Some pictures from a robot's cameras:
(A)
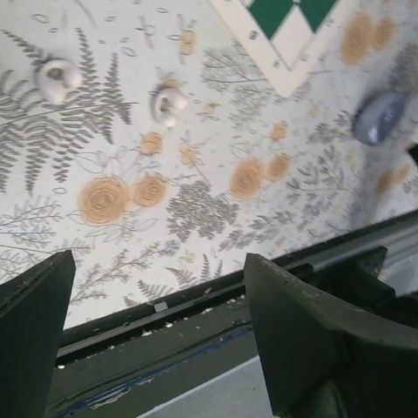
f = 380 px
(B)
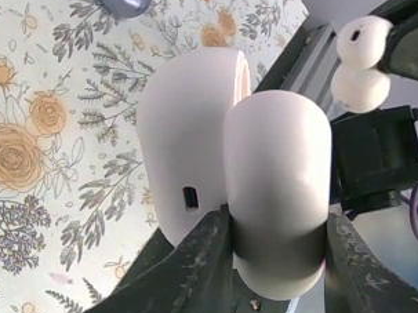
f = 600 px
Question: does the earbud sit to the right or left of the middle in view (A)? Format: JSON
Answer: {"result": "left"}

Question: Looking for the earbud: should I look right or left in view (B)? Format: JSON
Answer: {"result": "right"}

